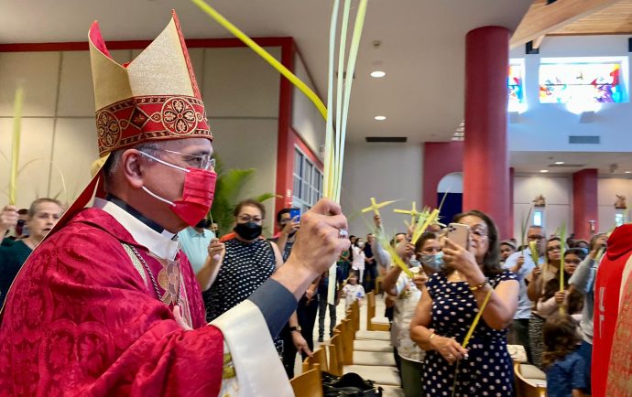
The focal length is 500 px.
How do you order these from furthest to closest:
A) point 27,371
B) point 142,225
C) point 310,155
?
point 310,155
point 142,225
point 27,371

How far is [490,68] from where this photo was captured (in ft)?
20.7

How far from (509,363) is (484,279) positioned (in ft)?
1.38

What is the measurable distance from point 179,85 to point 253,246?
202 centimetres

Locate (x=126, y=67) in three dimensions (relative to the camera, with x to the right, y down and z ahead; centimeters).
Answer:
(-42, -29, 112)

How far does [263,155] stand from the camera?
723cm

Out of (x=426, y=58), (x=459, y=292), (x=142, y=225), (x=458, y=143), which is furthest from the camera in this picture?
(x=458, y=143)

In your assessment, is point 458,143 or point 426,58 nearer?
point 426,58

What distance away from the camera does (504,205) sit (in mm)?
6305

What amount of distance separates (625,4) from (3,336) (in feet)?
46.8

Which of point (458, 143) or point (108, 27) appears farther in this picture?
point (458, 143)

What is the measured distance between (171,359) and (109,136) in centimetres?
55

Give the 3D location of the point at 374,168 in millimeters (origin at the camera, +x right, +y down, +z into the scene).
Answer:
(1729, -885, 14938)

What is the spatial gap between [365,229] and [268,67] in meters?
8.94

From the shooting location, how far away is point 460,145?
14547 millimetres

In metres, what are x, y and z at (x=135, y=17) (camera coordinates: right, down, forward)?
(-2.32, -2.32, 6.43)

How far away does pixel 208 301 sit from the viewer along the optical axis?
299cm

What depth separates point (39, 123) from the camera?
24.6 feet

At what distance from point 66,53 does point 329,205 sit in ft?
25.5

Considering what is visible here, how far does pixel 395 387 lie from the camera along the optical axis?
364 cm

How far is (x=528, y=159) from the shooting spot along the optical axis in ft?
48.5

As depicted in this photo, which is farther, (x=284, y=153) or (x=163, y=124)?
(x=284, y=153)

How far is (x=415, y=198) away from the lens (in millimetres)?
14523
